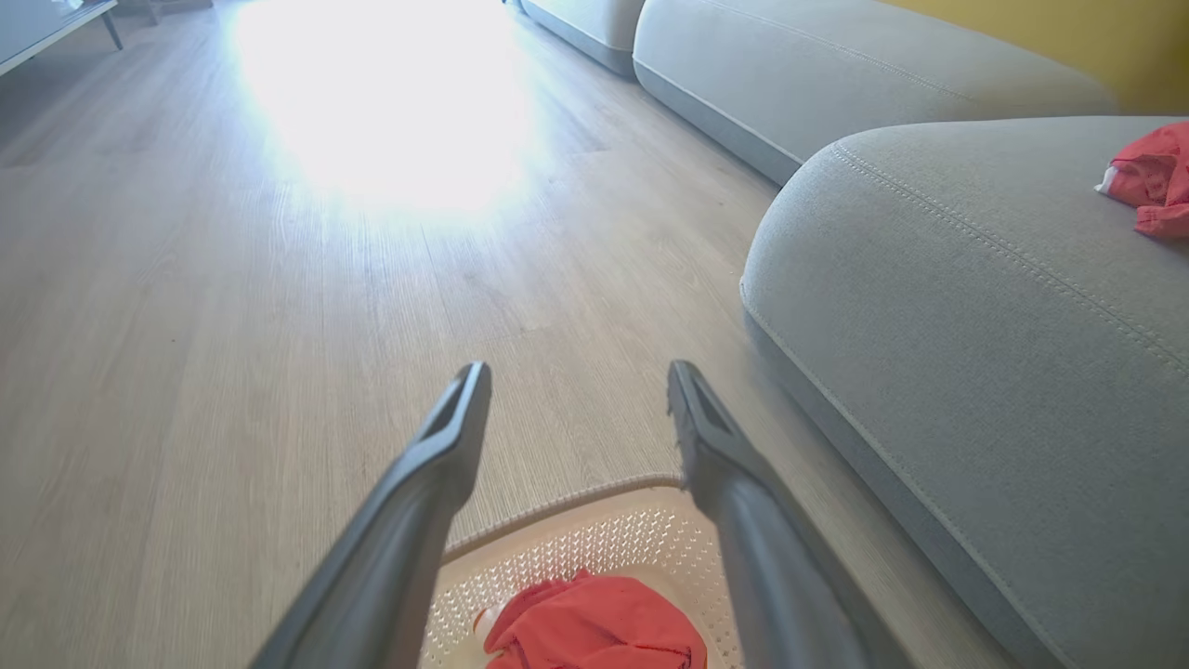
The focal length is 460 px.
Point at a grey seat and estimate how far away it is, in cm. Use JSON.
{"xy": [974, 324], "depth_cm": 37.2}
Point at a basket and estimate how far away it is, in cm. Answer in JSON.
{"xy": [576, 548], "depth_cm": 40.5}
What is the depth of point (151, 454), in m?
0.536
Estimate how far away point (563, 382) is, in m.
0.656
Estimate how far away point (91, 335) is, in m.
0.659
